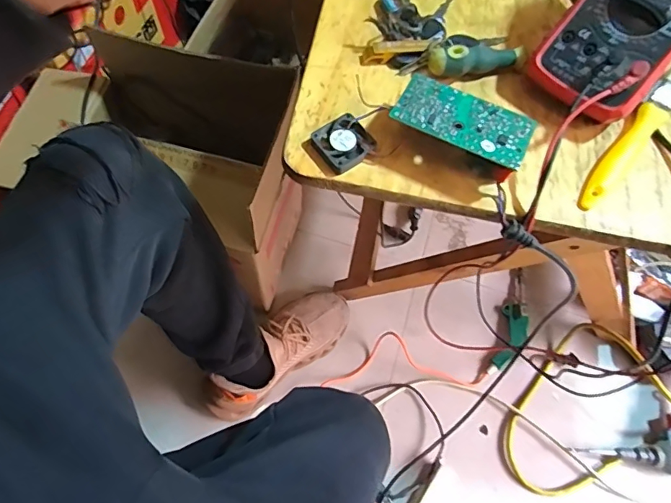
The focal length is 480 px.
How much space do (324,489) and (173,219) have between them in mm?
307

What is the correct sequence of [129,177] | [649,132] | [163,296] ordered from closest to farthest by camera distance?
[649,132] < [129,177] < [163,296]

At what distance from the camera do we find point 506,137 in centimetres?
35.9

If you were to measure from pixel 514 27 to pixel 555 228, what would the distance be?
201 millimetres

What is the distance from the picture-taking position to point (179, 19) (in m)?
1.05

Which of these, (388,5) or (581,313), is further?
(581,313)

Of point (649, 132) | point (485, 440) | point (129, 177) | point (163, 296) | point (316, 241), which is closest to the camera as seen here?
point (649, 132)

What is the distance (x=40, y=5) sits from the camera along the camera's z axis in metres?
0.22

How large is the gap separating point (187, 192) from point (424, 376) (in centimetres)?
53.5

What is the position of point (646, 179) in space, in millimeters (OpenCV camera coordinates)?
(241, -57, 394)

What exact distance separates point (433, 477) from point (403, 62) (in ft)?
2.07

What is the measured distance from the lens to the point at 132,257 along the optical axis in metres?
0.46

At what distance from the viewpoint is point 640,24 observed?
371 millimetres

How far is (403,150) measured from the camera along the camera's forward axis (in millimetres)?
387

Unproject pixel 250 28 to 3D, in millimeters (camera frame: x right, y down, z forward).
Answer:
(-191, -497, 1053)

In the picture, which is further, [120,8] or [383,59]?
[120,8]

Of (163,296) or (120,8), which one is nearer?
(163,296)

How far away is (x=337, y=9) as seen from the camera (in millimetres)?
447

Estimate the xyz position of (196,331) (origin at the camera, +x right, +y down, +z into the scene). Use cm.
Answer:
(-18.7, 10.8, 62.8)

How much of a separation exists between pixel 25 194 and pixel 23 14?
0.25 m

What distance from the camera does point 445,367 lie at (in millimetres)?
862

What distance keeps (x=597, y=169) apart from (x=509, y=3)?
0.621ft

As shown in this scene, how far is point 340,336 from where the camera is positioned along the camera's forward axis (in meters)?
0.85
